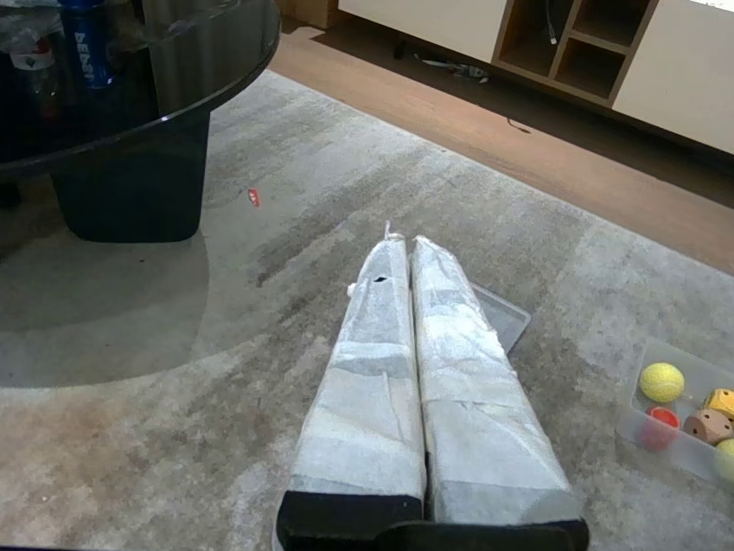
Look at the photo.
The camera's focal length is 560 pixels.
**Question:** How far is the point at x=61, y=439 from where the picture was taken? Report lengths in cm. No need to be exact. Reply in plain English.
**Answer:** The point at x=61, y=439 sits about 78 centimetres away.

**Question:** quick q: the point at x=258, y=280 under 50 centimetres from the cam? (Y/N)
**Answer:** N

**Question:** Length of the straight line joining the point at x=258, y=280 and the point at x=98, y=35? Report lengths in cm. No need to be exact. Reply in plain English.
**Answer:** I get 48 centimetres.

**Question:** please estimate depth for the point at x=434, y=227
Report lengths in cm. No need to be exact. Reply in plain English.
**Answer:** The camera is 125 centimetres from the point at x=434, y=227.

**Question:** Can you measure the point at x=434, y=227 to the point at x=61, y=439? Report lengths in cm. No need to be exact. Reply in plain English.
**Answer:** That's roughly 82 centimetres.

